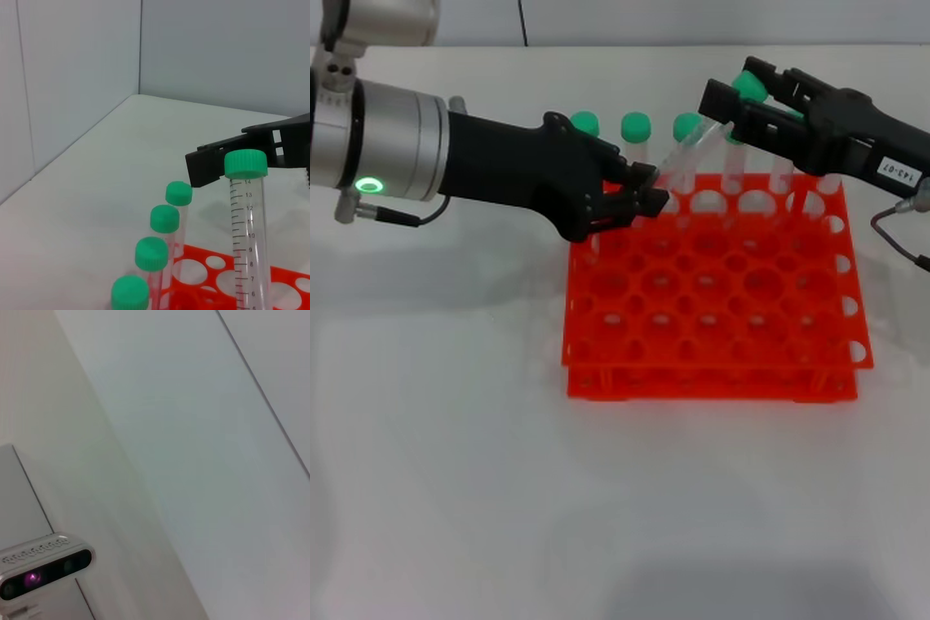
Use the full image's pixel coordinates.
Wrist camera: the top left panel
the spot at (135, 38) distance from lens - 76.2 centimeters.
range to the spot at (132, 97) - 80.5 centimeters.
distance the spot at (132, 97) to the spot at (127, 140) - 20.0 centimeters.
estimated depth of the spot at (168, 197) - 30.4 centimeters.
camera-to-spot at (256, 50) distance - 73.0 centimeters.
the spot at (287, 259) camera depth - 40.9 centimeters.
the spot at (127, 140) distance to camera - 62.9 centimeters.
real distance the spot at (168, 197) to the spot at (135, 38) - 52.8 centimeters.
